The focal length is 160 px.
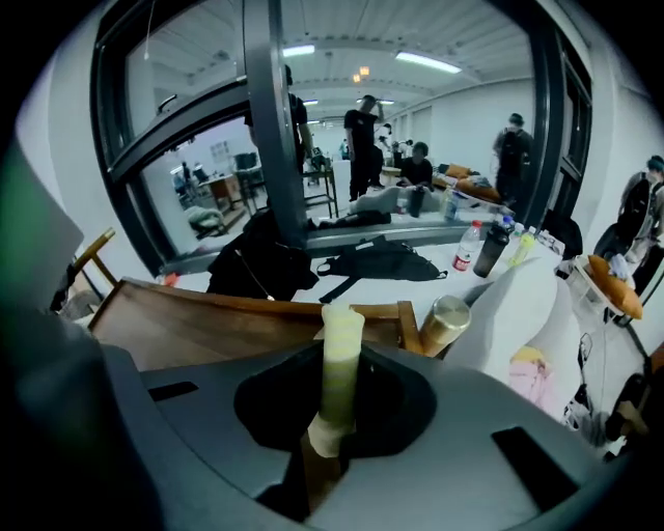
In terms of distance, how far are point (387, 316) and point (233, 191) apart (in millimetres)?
3883

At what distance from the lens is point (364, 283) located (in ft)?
1.798

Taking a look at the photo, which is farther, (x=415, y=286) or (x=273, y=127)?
(x=415, y=286)

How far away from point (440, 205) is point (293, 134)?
3.333 ft

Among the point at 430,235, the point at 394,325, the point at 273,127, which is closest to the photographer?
the point at 394,325

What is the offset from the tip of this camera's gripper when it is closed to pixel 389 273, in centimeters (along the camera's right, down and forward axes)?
(19.0, -2.2, 43.9)

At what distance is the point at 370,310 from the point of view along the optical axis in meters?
0.123

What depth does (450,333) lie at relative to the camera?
73mm

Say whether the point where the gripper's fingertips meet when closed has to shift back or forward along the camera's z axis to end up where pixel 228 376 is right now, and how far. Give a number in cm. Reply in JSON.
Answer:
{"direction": "back", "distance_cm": 6.4}

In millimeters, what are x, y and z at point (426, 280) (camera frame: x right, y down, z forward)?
(318, 57, 521)

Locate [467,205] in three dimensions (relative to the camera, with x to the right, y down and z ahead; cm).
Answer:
(90.7, -41.5, 88.3)

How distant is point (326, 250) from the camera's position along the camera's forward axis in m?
0.658

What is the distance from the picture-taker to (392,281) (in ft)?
1.774

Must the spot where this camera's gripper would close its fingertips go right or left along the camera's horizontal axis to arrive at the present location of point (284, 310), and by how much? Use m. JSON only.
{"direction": "left", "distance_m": 0.041}

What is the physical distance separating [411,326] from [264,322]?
12.7cm

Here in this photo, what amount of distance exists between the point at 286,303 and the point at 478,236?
24.44 inches

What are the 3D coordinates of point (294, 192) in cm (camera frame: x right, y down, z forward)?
(-14.9, -24.3, 48.8)

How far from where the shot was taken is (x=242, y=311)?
5.56 inches

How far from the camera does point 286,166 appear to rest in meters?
0.415

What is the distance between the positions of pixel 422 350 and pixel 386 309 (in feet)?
0.136

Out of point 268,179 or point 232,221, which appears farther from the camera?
point 232,221

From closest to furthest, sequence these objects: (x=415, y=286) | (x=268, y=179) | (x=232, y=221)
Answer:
(x=268, y=179) → (x=415, y=286) → (x=232, y=221)

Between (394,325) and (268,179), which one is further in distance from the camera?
(268,179)

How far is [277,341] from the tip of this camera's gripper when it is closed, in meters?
0.048

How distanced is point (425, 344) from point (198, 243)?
1452mm

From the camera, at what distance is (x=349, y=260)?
57.8cm

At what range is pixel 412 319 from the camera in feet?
0.357
